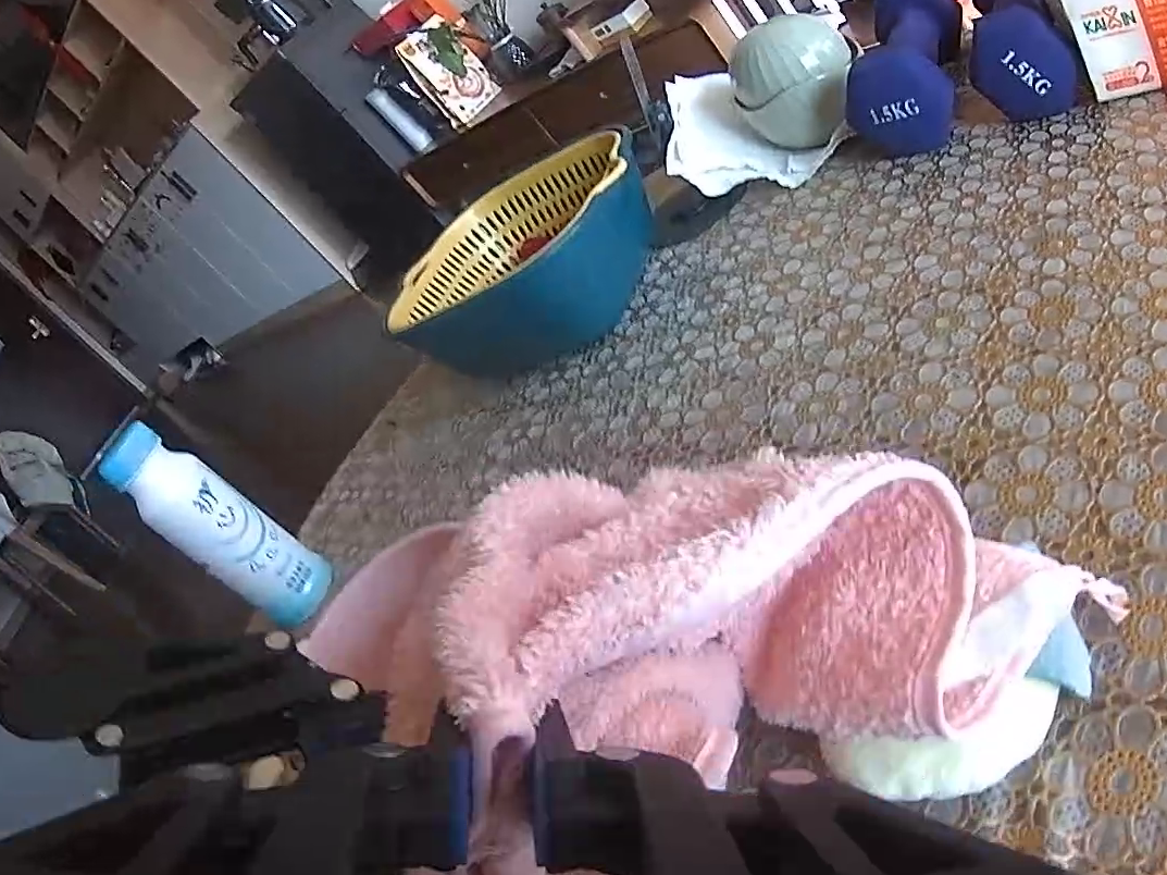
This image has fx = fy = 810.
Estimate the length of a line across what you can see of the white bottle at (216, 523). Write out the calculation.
Actual size ≈ 4.6 cm
Opposite edges: (190, 557), (240, 494)
Size in the image = √((240 − 190)² + (557 − 494)²) = 80 px
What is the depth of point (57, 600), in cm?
322.6
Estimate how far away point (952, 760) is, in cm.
15.1
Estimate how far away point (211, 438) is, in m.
3.26
